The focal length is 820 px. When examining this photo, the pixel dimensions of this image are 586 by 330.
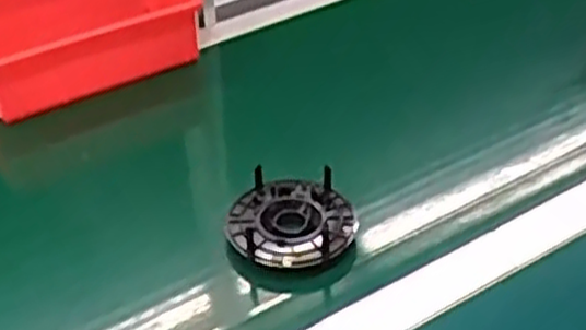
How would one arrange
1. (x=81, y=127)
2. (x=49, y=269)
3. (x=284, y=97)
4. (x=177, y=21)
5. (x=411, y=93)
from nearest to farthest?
(x=177, y=21), (x=81, y=127), (x=49, y=269), (x=411, y=93), (x=284, y=97)

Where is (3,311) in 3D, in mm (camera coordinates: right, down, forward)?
(-367, 187, 1023)

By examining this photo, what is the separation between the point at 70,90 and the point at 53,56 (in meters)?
0.046

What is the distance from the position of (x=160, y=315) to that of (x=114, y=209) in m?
0.442

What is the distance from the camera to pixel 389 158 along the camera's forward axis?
1.241 metres

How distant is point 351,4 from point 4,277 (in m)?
0.599

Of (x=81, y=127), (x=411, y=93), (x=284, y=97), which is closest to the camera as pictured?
(x=81, y=127)

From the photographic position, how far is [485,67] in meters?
1.008

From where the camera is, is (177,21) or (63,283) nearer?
(177,21)

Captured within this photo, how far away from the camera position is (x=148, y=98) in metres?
0.910

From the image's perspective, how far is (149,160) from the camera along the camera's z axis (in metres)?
0.986

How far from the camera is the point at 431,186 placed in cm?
69.5

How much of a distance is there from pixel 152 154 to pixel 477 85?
0.411 metres

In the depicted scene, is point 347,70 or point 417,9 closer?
point 417,9

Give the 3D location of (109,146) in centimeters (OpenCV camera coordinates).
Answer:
(-21.5, -2.1, 95.1)

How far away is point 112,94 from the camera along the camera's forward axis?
0.888m

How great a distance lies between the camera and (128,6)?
0.911 metres

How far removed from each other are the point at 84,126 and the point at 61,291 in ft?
0.797

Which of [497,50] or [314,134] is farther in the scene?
[314,134]

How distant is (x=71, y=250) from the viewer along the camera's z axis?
1.020 metres

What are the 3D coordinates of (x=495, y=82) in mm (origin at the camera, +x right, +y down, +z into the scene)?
(245, -100, 1007)

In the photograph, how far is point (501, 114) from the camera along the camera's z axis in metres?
1.024

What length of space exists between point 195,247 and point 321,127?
1.072 feet
